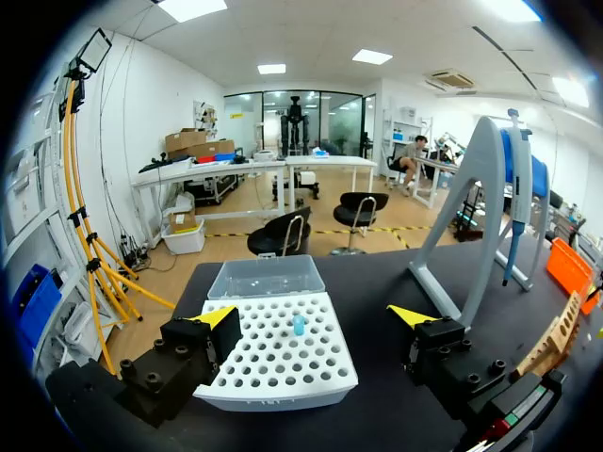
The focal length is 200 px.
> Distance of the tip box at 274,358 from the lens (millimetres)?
138mm
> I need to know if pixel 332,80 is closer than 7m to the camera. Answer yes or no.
Yes
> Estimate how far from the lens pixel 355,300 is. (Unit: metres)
0.271m
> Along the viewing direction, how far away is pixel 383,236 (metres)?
1.984m
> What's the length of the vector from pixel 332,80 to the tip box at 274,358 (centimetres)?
582.0cm
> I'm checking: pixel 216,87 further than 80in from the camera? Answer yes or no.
Yes
